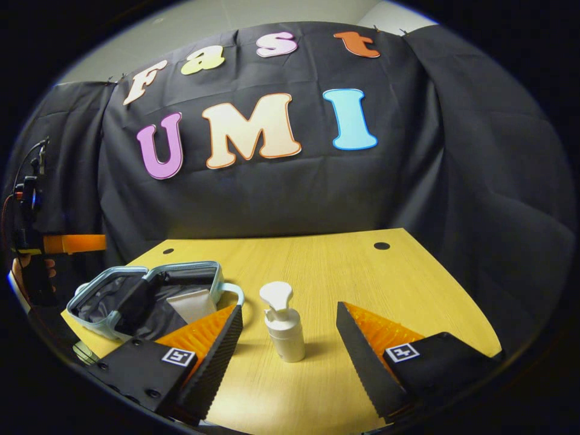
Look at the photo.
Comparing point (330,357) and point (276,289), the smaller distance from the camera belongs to point (276,289).
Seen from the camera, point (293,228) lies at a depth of 76 centimetres.
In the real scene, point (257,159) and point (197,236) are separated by 48 centimetres, point to point.
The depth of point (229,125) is 67 centimetres.
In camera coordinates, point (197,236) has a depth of 81 centimetres.
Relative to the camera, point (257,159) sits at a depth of 69 centimetres.
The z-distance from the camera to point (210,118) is 66 centimetres.
